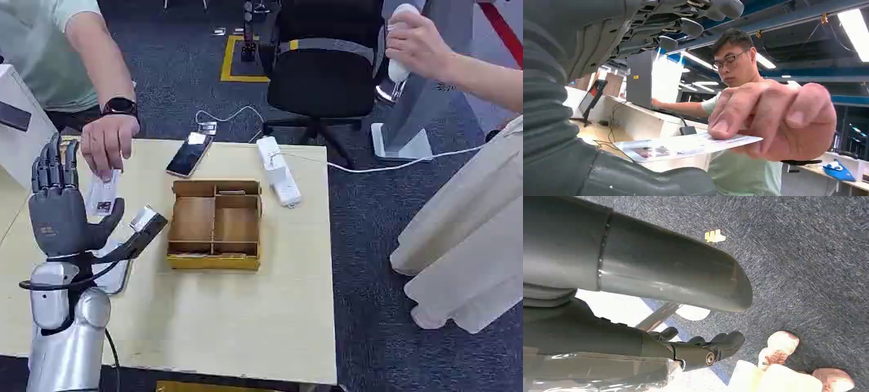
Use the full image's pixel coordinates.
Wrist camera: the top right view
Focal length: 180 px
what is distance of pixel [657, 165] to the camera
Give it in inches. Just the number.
20.0
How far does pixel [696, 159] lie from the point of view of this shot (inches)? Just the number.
23.0
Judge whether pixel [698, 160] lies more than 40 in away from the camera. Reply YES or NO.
NO
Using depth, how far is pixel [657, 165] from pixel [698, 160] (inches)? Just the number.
5.7
